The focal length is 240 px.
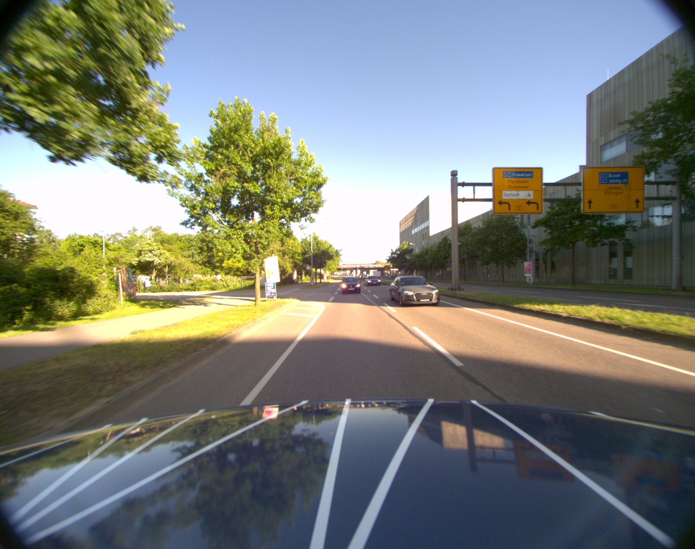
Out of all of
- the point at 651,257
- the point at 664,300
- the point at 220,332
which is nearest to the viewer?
the point at 220,332

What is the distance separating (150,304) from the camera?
51.6 feet

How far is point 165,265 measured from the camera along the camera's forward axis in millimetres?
35231

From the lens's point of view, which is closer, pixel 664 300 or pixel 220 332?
pixel 220 332

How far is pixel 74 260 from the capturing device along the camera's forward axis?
12715 millimetres

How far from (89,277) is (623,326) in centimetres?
1992

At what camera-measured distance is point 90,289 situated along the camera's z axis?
35.8 feet

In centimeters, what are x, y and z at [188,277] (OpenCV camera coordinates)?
(-2551, -4, 3872)

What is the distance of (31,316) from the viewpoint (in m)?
9.85

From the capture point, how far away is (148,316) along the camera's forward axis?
11.0 meters

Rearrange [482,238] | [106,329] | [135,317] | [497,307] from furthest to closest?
1. [482,238]
2. [135,317]
3. [497,307]
4. [106,329]

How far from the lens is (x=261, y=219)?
12.9 metres

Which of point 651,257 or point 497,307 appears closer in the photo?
point 497,307

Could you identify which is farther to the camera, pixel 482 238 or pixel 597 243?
pixel 482 238

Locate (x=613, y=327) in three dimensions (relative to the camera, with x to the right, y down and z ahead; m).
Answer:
(6.36, 1.21, 5.86)

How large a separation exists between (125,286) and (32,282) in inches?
365

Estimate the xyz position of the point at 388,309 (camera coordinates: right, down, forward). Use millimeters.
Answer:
(1871, 1509, 11428)

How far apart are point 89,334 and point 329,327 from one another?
7.29 metres

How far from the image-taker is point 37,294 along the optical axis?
31.5 ft

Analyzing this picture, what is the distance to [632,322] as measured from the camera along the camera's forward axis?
609 cm

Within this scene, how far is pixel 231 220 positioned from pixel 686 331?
1472 cm

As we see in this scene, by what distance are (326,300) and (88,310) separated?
38.4 feet

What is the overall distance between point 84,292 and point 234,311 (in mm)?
6525
